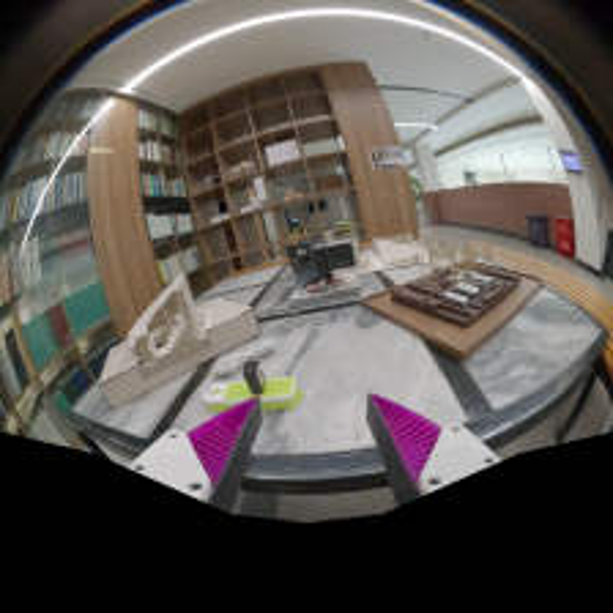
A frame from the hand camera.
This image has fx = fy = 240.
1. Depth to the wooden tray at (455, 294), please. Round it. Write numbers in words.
Two feet
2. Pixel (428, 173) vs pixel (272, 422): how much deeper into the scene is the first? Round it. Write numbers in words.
Eighteen feet
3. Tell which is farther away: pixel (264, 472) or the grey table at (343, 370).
The grey table at (343, 370)
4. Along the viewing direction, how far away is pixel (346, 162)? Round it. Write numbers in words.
Ten feet
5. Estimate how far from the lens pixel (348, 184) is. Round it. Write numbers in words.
Ten feet
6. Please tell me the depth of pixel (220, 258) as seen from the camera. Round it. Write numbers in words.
Eleven feet
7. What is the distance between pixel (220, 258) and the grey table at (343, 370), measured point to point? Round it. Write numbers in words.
Eleven feet
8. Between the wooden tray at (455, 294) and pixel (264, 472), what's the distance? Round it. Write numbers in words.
Two feet
